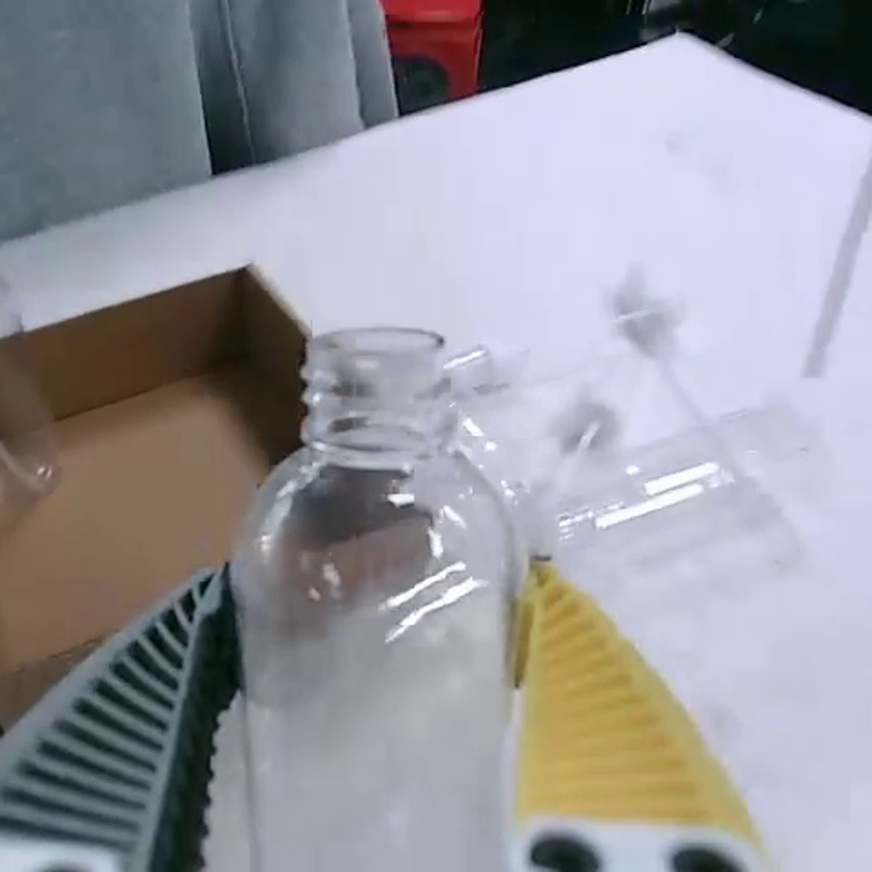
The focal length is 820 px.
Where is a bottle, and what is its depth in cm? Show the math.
Position in the image: (376, 562)
Endpoints: (235, 600), (507, 600)
Size in the image = 507 - 235 = 272 px
True size ≈ 3.8 cm
Depth = focal length × true size / size in the image = 820 × 3.8 / 272 = 11.5 cm
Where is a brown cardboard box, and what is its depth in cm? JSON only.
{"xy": [171, 389], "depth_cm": 42.7}
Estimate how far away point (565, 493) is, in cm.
35.4
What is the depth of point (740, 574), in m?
0.308
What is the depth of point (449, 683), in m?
0.108
